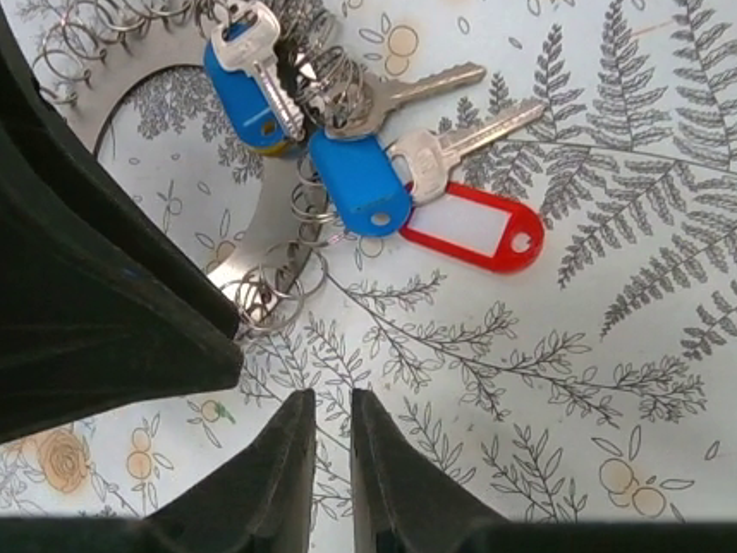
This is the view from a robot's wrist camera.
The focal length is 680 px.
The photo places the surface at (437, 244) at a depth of 21.4 centimeters.
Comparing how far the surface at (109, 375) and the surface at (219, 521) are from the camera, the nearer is the surface at (219, 521).
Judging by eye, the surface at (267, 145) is 23.3 centimeters from the camera.
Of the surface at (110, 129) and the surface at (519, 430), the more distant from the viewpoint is the surface at (110, 129).
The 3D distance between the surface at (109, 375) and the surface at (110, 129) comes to 15.1 centimeters.
